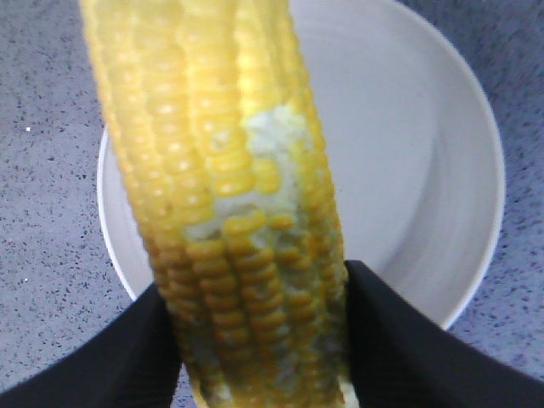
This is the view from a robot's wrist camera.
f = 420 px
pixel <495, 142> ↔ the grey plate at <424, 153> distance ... 30 mm.
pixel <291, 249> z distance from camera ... 85 mm.
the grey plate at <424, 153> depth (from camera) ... 200 mm.
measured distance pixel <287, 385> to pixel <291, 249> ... 32 mm.
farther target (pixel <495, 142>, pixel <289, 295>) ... Pixel <495, 142>.
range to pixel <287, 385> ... 93 mm.
